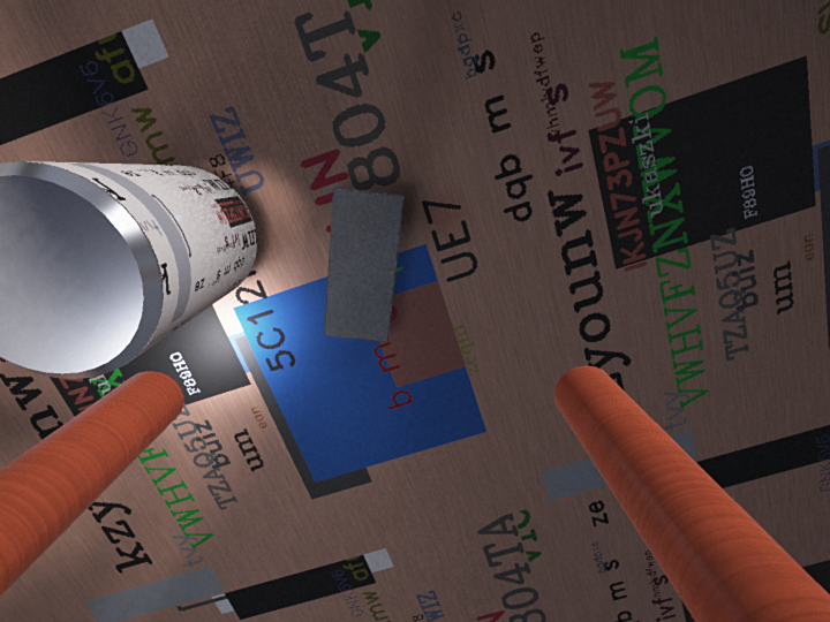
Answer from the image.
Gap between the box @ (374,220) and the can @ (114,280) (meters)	0.041
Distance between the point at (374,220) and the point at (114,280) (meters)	0.124
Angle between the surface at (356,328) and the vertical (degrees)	90
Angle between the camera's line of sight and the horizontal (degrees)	73
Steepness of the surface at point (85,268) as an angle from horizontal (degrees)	0
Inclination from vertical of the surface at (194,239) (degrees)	0
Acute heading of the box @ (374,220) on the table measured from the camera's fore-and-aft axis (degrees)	10
